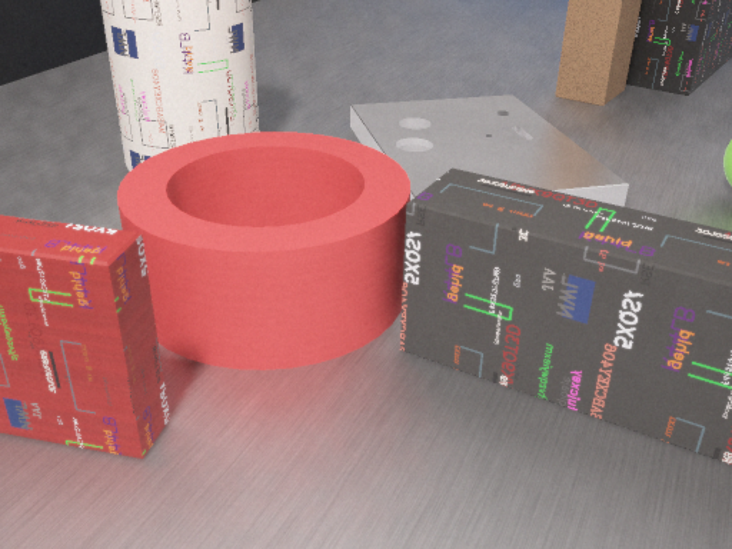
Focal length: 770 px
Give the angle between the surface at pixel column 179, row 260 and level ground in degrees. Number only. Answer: 90
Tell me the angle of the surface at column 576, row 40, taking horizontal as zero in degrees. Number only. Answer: 90
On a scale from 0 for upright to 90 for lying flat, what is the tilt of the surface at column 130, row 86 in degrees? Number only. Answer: 0
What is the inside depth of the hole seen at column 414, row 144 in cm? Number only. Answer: 0.4
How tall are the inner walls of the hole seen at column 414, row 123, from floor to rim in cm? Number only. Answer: 0.5
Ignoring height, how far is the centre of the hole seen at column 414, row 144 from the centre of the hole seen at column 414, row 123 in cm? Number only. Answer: 3.5
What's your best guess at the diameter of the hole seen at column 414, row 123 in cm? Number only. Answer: 2.0
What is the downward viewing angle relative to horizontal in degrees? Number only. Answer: 31
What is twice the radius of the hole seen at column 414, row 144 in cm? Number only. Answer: 2.1
